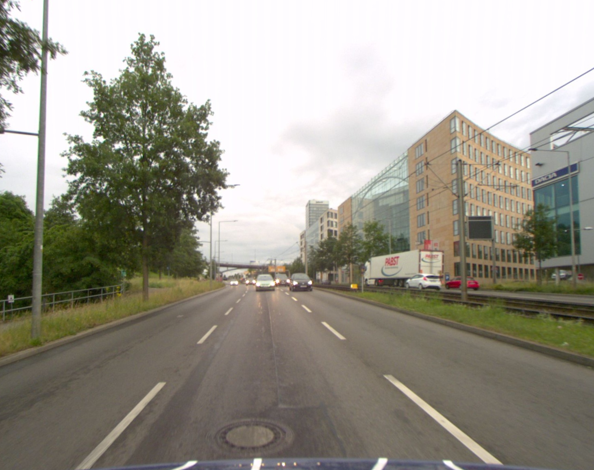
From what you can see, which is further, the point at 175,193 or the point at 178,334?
the point at 175,193

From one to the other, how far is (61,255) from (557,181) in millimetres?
52261

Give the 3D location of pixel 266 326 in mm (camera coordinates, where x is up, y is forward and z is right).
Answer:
(-2844, 11191, -1006)

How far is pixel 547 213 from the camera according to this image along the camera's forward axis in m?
34.6

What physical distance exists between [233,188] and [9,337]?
12.8 m

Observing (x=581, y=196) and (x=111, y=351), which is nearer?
(x=111, y=351)

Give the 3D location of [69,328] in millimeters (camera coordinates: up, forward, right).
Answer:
(-2353, 8675, -5842)

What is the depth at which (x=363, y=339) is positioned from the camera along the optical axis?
8.81 metres

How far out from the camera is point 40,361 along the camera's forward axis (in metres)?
6.83

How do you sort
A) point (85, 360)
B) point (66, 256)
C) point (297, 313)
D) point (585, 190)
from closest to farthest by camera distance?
point (85, 360)
point (297, 313)
point (66, 256)
point (585, 190)

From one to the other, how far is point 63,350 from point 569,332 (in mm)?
11221

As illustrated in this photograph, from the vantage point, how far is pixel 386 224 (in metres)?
70.6

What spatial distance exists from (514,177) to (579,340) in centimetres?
8435

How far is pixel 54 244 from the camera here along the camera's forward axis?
27847 mm

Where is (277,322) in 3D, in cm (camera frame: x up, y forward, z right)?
(-296, 1227, -73)

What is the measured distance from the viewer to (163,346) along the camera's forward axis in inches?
331

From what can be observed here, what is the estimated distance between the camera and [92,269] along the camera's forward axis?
30.1 metres

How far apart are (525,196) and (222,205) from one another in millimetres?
82363

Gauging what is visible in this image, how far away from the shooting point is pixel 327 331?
10246 mm

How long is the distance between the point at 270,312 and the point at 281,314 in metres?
1.06

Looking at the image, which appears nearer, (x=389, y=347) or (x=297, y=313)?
(x=389, y=347)

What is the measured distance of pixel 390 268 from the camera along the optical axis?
4679 cm

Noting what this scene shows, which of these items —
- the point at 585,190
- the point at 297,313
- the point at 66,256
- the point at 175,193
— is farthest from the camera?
the point at 585,190
